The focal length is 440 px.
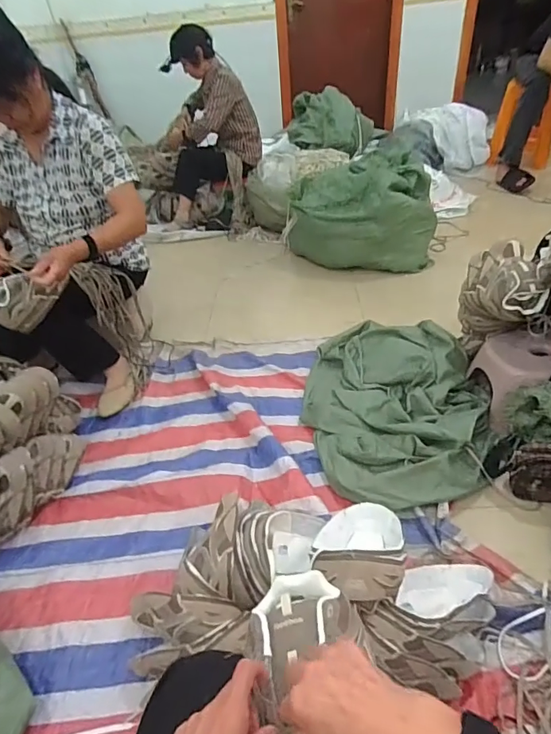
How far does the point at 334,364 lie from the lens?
1408mm

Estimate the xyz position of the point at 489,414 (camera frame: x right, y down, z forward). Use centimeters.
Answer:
(55.8, 12.3, 114.7)

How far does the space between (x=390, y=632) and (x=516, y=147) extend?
2.538 metres

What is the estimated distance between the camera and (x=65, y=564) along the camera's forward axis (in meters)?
0.987

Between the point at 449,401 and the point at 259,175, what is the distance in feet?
5.040

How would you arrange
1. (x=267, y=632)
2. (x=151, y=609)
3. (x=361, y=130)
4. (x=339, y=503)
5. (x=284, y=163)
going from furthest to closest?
(x=361, y=130), (x=284, y=163), (x=339, y=503), (x=151, y=609), (x=267, y=632)

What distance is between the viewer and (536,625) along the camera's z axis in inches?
31.06

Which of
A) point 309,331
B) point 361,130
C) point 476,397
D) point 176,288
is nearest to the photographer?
point 476,397

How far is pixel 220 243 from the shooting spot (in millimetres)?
2197

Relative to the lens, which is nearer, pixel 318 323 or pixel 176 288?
pixel 318 323

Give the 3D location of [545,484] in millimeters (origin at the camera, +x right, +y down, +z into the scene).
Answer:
(582, 253, 950)

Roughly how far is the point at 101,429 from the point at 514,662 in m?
1.096

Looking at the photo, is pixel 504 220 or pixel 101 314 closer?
pixel 101 314

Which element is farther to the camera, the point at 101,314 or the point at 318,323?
the point at 318,323

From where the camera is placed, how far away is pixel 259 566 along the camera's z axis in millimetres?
816

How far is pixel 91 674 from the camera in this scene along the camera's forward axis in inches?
31.44

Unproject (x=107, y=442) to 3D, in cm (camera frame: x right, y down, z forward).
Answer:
(-47.8, 21.6, 125.0)

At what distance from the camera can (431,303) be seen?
5.520 ft

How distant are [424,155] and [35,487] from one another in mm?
2481

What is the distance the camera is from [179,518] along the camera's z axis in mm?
1040

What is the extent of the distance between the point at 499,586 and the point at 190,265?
5.575 ft

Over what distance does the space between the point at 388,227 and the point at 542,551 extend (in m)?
1.234

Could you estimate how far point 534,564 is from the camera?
0.890 metres
